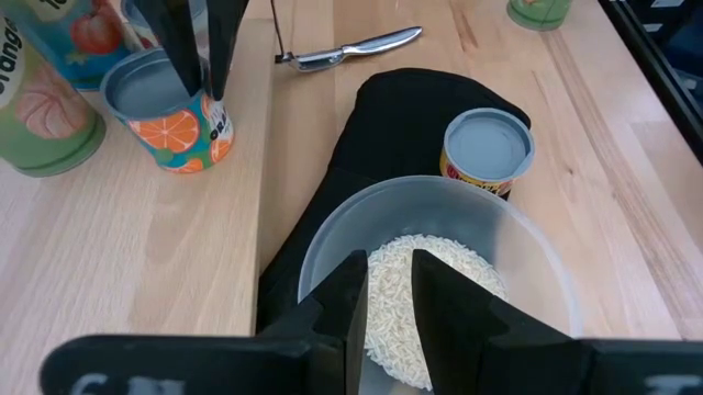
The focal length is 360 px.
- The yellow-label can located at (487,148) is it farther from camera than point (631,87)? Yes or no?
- no
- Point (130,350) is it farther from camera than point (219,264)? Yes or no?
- no
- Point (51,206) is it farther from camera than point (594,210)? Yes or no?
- no
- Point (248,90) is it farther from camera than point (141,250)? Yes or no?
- yes
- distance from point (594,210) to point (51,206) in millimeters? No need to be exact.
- approx. 415 mm
